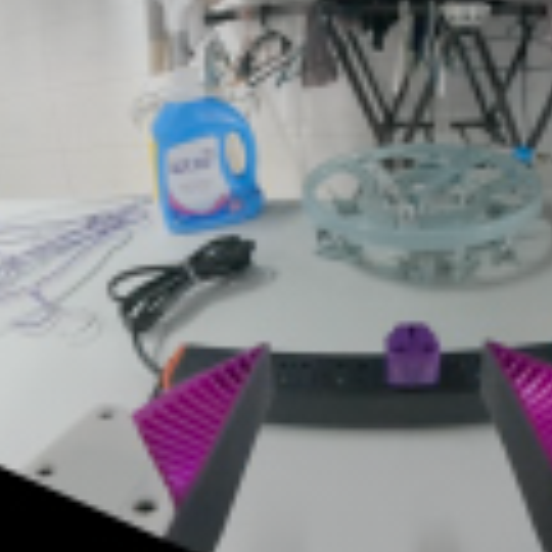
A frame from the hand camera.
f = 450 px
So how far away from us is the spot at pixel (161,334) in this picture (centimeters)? I'd estimate 45.9 cm.
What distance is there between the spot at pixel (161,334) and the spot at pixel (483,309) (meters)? About 0.332 m.
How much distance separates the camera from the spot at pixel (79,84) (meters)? Roughly 1.761 m from the viewpoint.
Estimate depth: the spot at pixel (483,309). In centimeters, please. 42.3 cm from the camera.
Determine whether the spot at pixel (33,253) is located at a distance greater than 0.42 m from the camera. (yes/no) Yes
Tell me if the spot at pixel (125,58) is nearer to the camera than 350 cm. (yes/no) Yes
